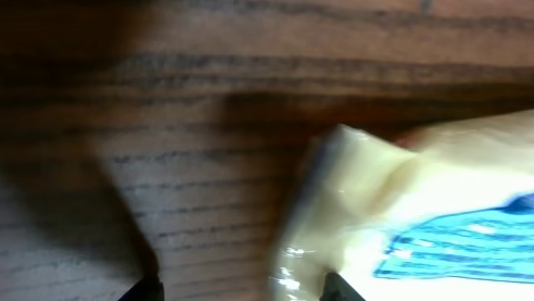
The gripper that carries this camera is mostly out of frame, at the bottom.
Tell me the sideways offset of the white Pantene tube at pixel [440, 221] relative to the end effector. In m, please. Number only. Count left as positive. Answer: -0.059
